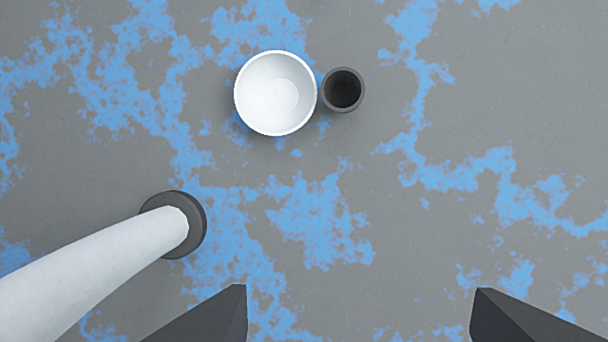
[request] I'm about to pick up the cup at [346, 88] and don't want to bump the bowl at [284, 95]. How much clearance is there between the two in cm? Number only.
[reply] 0.6
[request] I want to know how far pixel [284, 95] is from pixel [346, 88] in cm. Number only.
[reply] 7.8
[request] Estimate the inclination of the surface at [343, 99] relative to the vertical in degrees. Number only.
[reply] 90
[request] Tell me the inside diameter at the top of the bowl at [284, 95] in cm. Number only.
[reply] 9.3
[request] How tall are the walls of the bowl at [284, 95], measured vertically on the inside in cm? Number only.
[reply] 3.7
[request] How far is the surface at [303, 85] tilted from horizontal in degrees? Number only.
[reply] 44
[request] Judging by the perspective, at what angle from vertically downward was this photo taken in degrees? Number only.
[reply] 8
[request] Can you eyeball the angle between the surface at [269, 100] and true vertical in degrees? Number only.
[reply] 89
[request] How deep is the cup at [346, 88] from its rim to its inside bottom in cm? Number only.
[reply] 6.7
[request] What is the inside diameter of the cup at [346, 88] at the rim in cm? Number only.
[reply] 4.1
